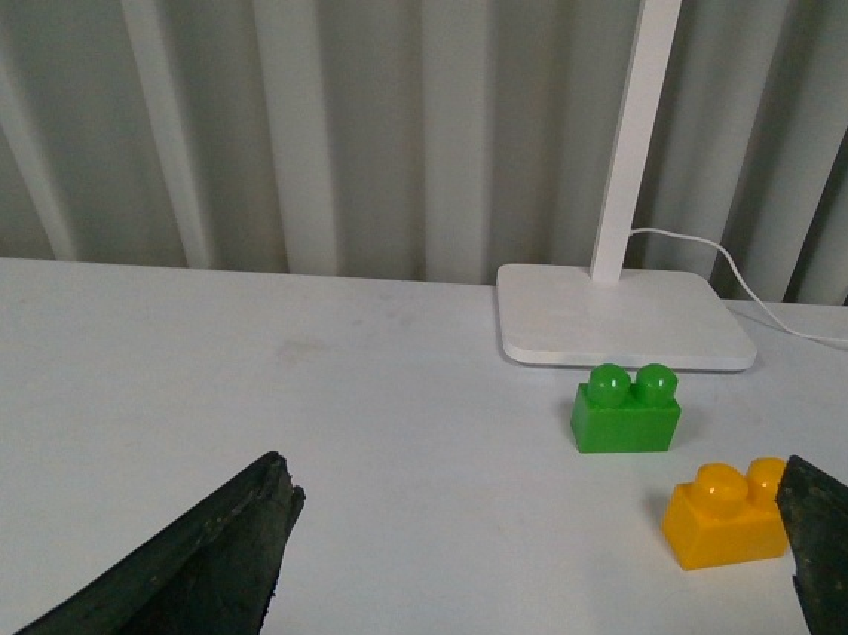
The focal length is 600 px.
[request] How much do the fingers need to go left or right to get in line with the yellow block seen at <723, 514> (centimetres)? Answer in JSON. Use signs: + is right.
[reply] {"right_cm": 12}
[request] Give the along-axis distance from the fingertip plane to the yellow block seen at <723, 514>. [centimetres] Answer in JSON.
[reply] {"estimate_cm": 15}
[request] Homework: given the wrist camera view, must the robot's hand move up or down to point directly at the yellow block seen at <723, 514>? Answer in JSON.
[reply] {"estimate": "down"}
